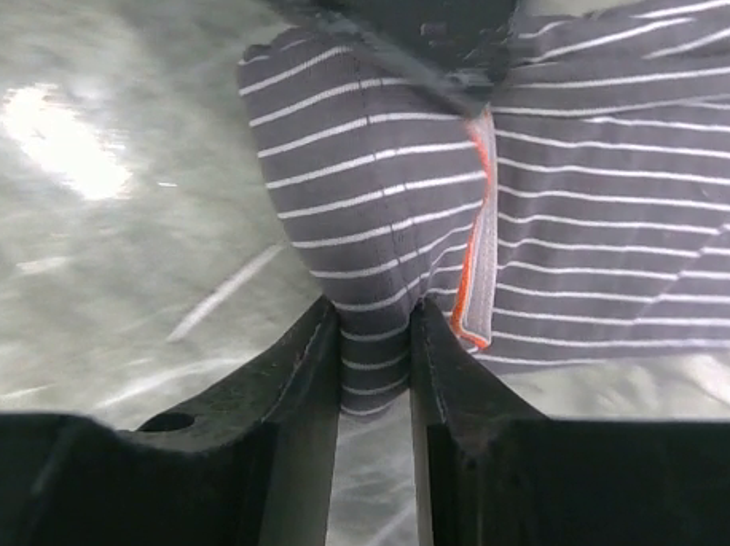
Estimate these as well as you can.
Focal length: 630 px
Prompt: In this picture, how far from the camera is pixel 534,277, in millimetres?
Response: ~152mm

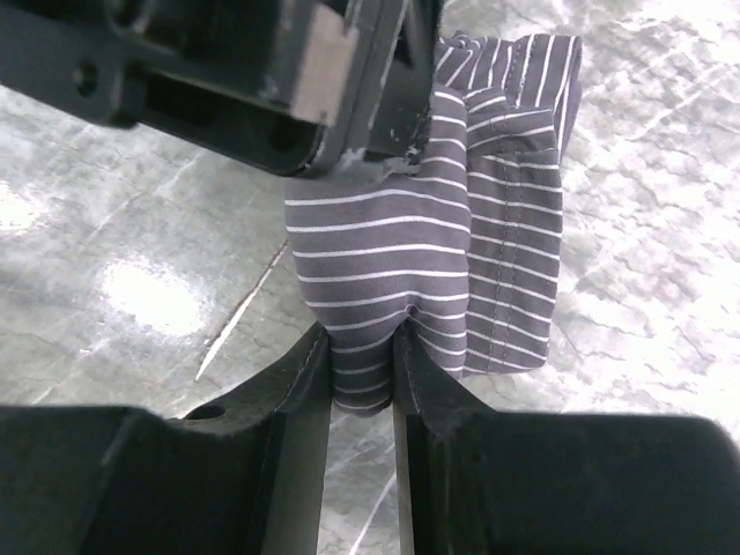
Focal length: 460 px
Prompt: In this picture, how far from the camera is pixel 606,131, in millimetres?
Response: ~172mm

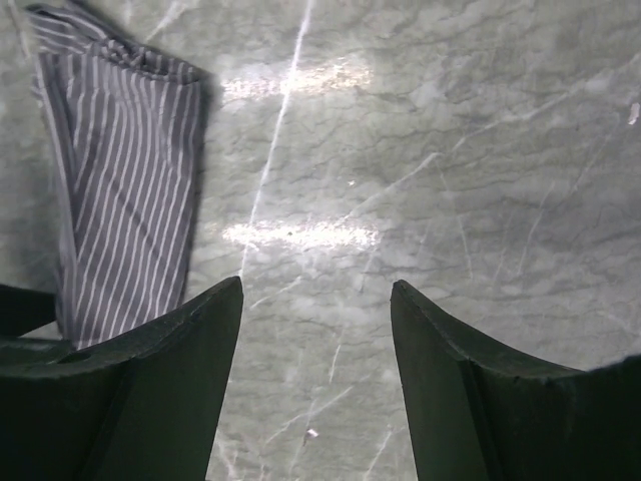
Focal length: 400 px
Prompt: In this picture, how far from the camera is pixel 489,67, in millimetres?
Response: ~177mm

